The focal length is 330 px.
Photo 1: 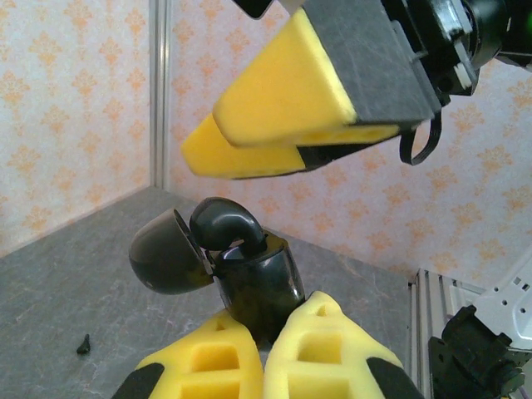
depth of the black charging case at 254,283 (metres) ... 0.090
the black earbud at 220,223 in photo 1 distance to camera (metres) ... 0.092
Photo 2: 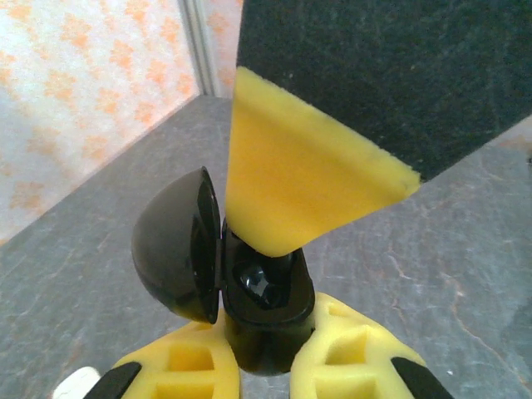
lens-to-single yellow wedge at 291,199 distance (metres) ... 0.060
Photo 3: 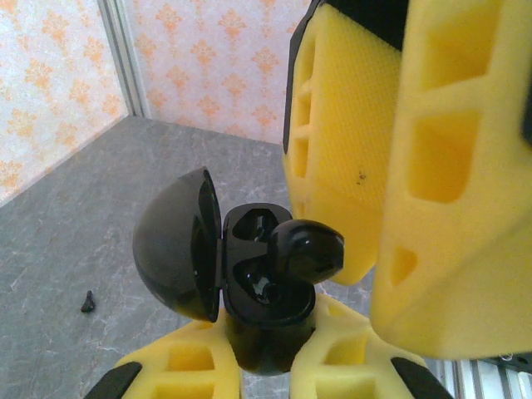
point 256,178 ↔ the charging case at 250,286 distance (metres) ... 0.558
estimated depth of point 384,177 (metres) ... 0.079
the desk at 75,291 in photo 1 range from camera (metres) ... 0.541
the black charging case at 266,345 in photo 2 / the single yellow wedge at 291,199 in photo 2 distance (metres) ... 0.033
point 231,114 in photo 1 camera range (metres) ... 0.098
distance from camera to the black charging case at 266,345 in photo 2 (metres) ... 0.070
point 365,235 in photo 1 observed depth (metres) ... 0.778
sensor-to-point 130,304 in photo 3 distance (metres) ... 0.427
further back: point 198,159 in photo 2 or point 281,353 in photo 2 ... point 198,159 in photo 2
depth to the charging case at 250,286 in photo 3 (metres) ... 0.074
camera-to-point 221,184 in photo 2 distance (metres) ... 0.568
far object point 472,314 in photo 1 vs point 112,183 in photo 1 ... point 112,183 in photo 1
